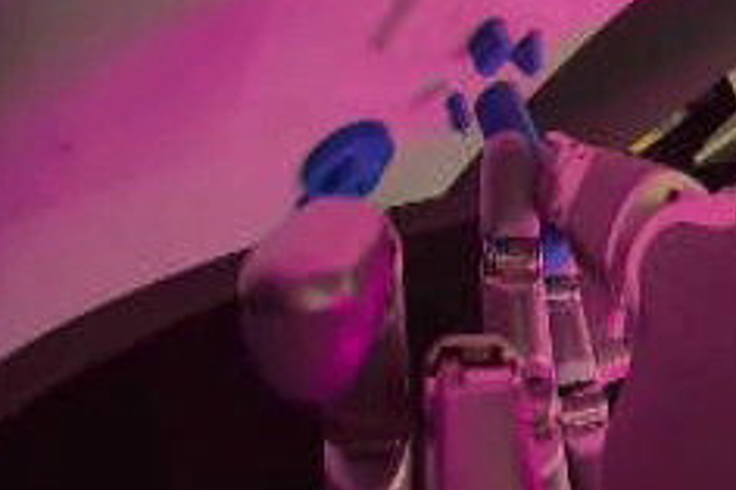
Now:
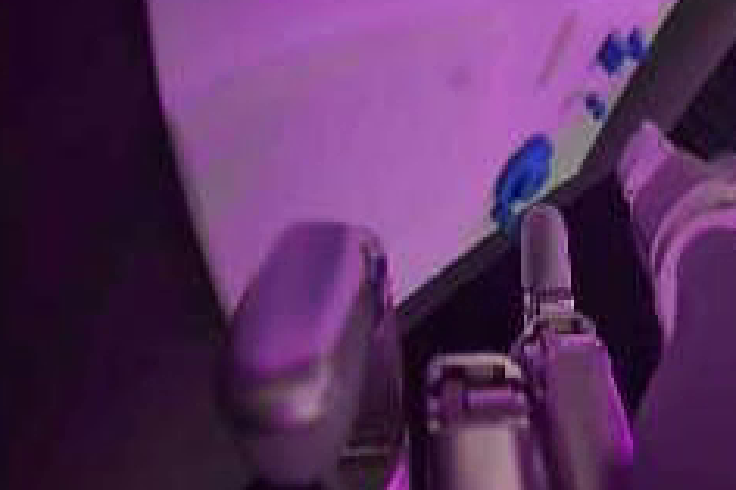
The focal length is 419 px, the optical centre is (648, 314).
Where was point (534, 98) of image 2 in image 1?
[367, 61]
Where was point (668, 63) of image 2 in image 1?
[573, 110]
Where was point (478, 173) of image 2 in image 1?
[274, 136]
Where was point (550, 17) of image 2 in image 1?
out of view
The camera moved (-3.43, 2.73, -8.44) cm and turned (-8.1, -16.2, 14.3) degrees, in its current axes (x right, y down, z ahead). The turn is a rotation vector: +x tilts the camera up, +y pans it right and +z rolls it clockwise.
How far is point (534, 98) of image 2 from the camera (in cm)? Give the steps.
In image 1: (367, 61)
Lens distortion: too large to triangulate
Estimated depth ≈ 27.7 cm
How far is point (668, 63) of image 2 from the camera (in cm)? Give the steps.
In image 1: (573, 110)
Lens distortion: too large to triangulate
Estimated depth ≈ 52.1 cm
